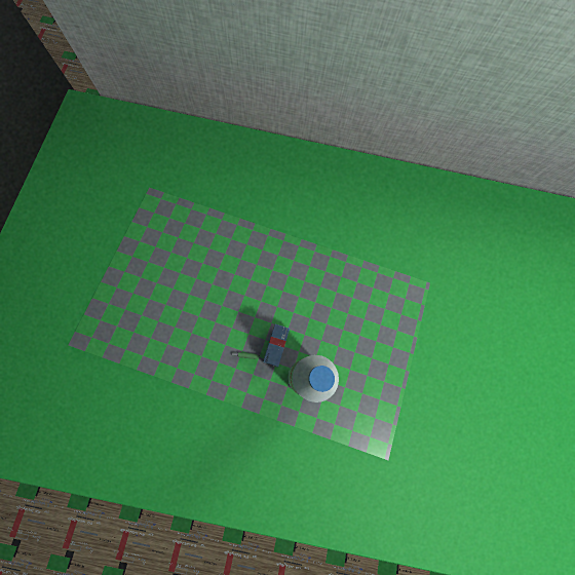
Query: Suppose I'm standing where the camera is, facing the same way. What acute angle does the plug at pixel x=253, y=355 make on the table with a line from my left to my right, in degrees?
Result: 6°
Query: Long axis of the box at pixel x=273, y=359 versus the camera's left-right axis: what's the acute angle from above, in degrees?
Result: 73°
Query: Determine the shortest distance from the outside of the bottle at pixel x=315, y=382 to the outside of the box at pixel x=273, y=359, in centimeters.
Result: 2.0 centimetres
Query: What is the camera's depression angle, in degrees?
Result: 75°
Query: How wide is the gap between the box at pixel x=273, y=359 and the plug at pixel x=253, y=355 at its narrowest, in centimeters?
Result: 0.9 centimetres
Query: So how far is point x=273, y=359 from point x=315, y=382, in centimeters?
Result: 15.8 centimetres
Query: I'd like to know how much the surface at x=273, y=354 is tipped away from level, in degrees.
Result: 0°
